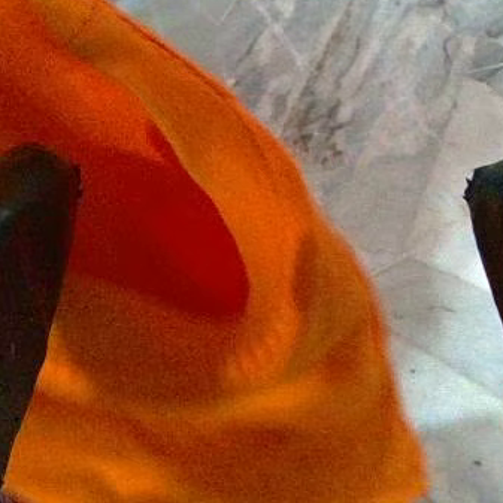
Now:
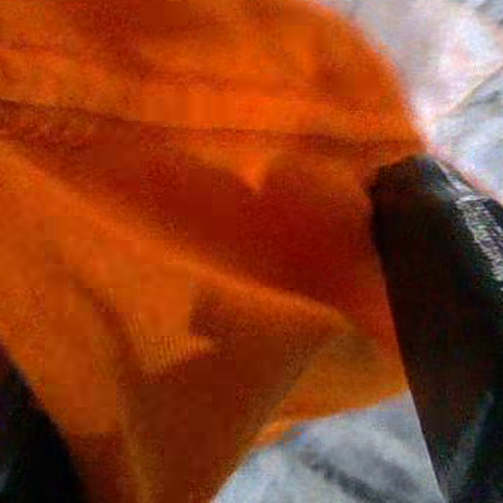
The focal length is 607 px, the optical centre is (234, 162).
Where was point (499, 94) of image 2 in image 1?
out of view
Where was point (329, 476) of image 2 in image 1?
out of view
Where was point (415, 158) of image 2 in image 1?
on the gripper
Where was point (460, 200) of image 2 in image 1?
on the gripper
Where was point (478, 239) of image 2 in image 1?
on the gripper
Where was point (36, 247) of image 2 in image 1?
out of view
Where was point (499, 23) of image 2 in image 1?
out of view
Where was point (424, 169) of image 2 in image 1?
on the gripper
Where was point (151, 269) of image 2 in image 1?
out of view
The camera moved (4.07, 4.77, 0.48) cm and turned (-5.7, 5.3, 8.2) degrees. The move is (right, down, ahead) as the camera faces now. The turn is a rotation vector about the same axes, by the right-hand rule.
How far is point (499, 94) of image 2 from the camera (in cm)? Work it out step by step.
Match in image 1: out of view, so can't triangulate
Estimated depth ≈ 89.4 cm
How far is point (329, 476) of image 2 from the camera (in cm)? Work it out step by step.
Match in image 1: out of view, so can't triangulate
Estimated depth ≈ 72.6 cm
